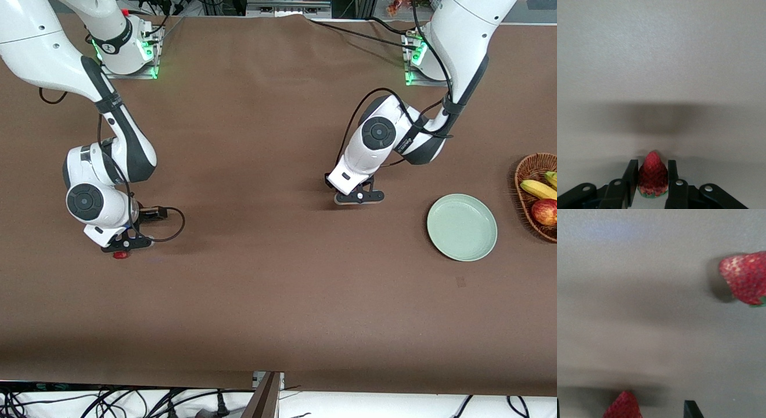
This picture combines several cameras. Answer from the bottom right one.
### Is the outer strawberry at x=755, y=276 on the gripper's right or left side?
Pretty sure it's right.

